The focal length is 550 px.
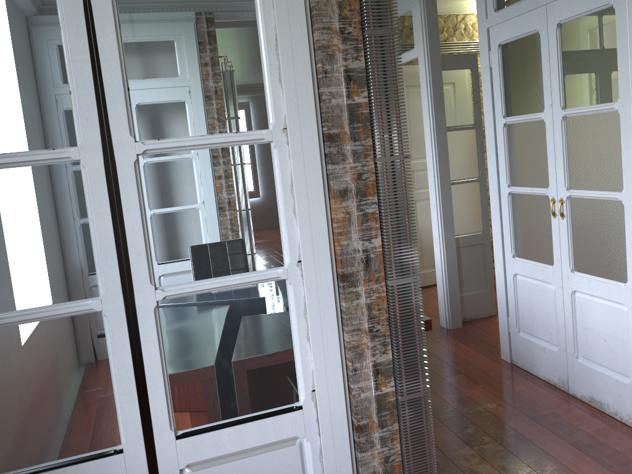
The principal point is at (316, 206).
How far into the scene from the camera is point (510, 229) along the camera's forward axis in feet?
11.4

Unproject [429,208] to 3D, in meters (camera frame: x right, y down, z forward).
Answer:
(1.17, 0.03, 5.67)

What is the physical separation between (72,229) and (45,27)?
555mm

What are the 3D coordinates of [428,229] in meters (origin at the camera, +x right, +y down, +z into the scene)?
(1.16, 0.24, 5.68)

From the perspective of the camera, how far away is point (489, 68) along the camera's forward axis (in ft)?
11.3

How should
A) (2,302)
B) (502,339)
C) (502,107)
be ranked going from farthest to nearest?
(502,339) > (502,107) > (2,302)

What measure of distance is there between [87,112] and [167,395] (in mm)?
858

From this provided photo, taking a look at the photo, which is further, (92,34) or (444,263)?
(444,263)

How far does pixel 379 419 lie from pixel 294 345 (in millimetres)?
390

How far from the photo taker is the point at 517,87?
325 centimetres

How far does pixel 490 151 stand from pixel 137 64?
2.57 metres

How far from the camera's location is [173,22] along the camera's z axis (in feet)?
5.18

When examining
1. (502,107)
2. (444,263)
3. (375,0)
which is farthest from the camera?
(444,263)

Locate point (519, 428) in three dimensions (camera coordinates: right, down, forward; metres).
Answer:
(1.05, 1.15, 2.83)

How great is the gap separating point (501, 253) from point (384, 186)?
82.7 inches

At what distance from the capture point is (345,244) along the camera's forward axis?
1740 mm

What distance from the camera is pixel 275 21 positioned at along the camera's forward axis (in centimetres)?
165

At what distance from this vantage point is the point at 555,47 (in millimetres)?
2898

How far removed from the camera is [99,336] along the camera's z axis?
5.17ft

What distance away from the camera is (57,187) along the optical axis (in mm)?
1519

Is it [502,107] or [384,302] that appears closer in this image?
[384,302]

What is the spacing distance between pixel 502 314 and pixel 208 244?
2.61m

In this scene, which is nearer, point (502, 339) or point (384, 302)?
point (384, 302)
